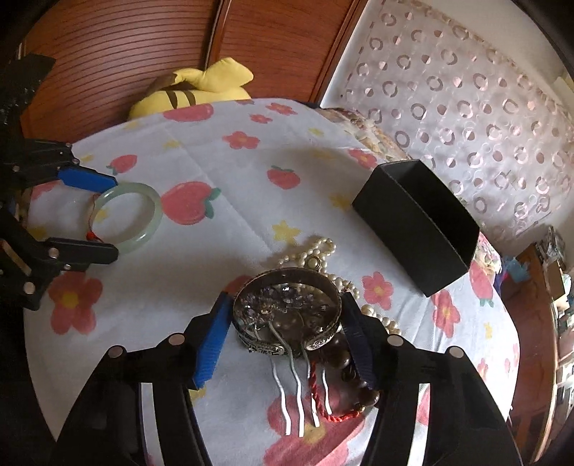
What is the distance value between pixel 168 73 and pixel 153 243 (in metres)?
0.75

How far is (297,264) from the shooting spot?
160 mm

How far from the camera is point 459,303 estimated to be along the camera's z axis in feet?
0.64

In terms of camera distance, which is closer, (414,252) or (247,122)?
(414,252)

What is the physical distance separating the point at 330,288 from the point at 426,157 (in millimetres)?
2037

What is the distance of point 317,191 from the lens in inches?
8.75

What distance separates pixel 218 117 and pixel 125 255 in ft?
0.77

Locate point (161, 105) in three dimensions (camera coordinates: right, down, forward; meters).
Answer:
(-0.308, -0.338, 0.407)

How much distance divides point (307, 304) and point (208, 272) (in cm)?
6.8

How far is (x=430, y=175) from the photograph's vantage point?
23.8cm

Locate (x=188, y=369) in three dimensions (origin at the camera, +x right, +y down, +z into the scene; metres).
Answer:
(-0.034, 0.044, 0.062)

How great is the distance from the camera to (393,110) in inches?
61.25

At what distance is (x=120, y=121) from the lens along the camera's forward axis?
1.668ft

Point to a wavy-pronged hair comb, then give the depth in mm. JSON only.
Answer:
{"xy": [299, 397], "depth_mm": 109}

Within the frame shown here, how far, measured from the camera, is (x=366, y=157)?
1.025 ft

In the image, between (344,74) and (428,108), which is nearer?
(428,108)

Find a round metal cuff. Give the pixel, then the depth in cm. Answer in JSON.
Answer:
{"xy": [287, 308], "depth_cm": 12.6}

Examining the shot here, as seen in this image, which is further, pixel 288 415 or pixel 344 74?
pixel 344 74

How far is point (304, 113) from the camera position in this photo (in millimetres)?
351

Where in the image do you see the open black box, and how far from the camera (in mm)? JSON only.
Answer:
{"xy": [420, 229], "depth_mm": 166}

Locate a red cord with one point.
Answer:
(314, 383)
